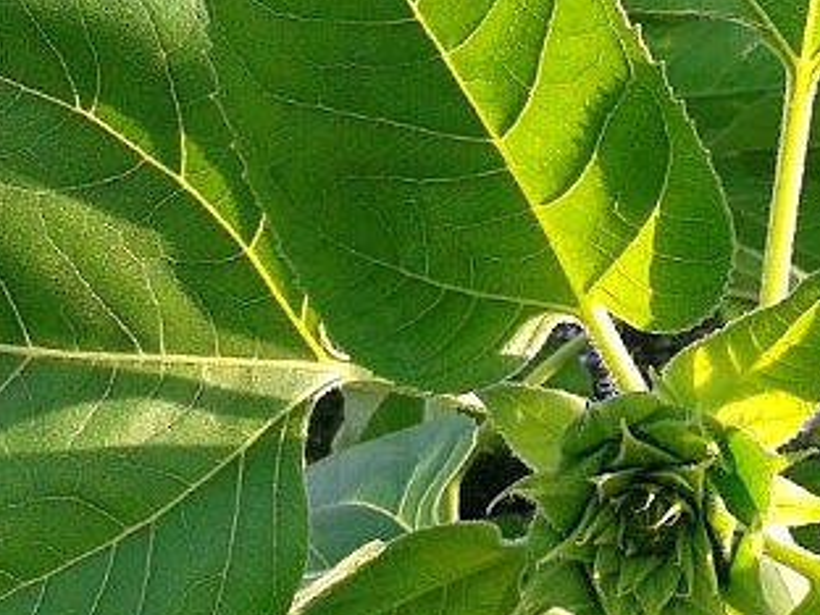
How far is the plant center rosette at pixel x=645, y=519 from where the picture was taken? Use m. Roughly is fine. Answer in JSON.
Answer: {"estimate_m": 0.54}
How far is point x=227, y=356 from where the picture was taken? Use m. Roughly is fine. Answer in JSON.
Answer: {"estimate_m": 0.59}
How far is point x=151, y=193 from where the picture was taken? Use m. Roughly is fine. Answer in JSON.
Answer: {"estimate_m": 0.57}
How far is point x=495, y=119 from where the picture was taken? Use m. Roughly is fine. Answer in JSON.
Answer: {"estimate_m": 0.52}
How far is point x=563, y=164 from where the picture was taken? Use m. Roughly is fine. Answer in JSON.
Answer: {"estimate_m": 0.53}
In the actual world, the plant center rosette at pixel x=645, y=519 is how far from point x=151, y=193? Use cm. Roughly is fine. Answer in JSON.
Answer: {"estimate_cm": 13}
